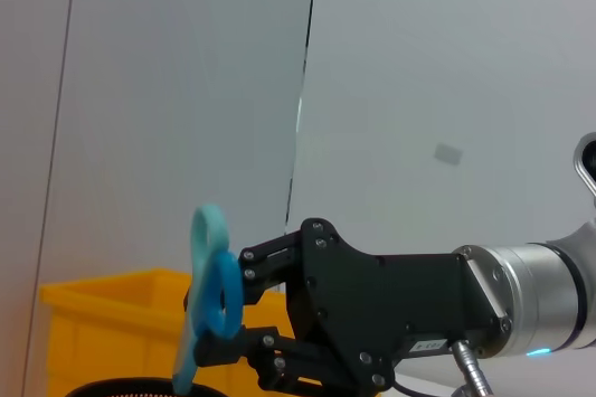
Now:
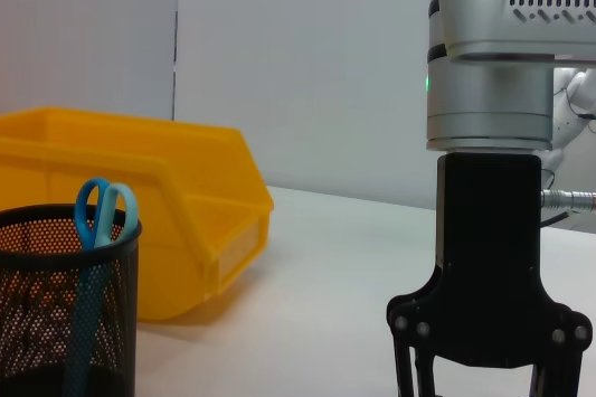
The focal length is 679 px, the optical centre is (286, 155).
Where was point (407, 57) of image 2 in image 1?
[531, 239]
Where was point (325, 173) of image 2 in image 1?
[439, 360]
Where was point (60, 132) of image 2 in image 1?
[167, 296]
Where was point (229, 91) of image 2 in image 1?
hidden
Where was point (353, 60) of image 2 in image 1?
[471, 238]
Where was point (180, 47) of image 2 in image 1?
[292, 214]
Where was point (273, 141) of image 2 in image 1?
hidden
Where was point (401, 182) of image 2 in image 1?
[526, 378]
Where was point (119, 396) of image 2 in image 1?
out of view
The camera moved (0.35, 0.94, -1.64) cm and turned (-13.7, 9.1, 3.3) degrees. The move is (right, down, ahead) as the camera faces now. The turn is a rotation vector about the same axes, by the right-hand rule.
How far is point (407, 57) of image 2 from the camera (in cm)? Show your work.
In image 1: (531, 239)
Lens distortion: small
Corrected for the turn = (531, 239) rotated by (13.7, -9.1, -3.3) degrees = (414, 65)
Shift in y = 65 − 57 = 8 px, too small to triangulate
Depth by eye ≈ 80.9 cm
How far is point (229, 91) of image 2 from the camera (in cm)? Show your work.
In image 1: hidden, so can't triangulate
Depth by eye ≈ 87.1 cm
